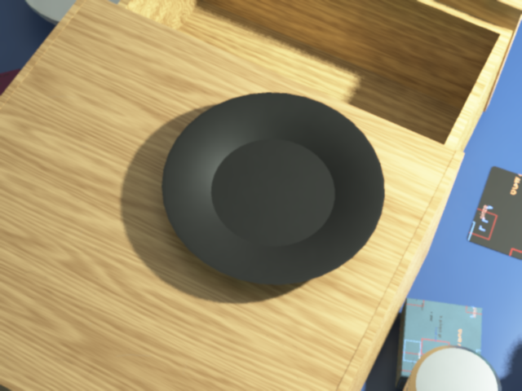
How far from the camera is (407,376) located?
83.0cm

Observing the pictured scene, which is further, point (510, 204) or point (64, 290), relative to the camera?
point (510, 204)

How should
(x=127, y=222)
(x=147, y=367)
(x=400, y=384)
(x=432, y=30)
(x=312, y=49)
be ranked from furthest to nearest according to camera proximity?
1. (x=312, y=49)
2. (x=432, y=30)
3. (x=400, y=384)
4. (x=127, y=222)
5. (x=147, y=367)

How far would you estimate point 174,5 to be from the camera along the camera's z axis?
3.242 feet

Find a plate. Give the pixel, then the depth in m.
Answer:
[273, 188], 0.751 m

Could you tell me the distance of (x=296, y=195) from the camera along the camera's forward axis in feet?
2.458

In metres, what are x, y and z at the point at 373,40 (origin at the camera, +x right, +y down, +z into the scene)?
(0.106, -0.146, 0.968)

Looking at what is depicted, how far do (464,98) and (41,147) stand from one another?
41.4 centimetres

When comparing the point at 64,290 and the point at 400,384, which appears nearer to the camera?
the point at 64,290

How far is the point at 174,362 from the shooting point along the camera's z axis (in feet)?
2.254

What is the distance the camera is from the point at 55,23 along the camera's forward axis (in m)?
0.992

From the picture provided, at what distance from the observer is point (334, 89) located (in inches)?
39.21

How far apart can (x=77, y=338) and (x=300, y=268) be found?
0.159 m

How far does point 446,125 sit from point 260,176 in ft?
0.945

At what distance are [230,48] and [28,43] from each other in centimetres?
20.1

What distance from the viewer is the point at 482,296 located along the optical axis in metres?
0.901

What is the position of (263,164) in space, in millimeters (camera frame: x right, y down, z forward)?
(2, -23, 762)

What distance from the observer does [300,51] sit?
101.8 cm
